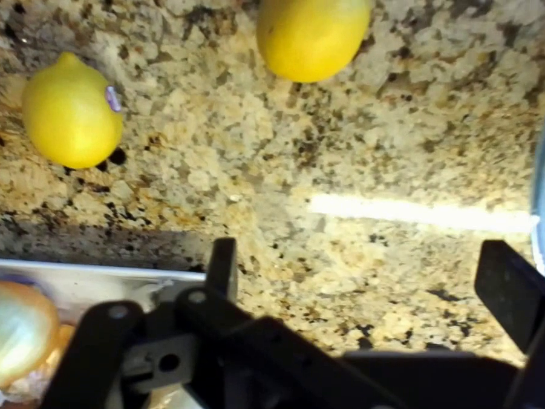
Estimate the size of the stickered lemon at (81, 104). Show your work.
True span ~ 5.9 cm
Opposite edges: (37, 149), (106, 80)
Span in the image = sqrt((106 - 37)**2 + (149 - 80)**2) = 98 px
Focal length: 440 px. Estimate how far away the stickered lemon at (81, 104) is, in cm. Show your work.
Distance = focal length * true span / span in the image = 440 * 5.9 / 98 = 26.5 cm
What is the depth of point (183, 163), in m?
0.32
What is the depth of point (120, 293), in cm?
38.5
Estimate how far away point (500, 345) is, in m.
0.37
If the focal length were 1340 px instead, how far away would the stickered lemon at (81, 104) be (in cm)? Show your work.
Distance = focal length * true span / span in the image = 1340 * 5.9 / 98 = 80.7 cm
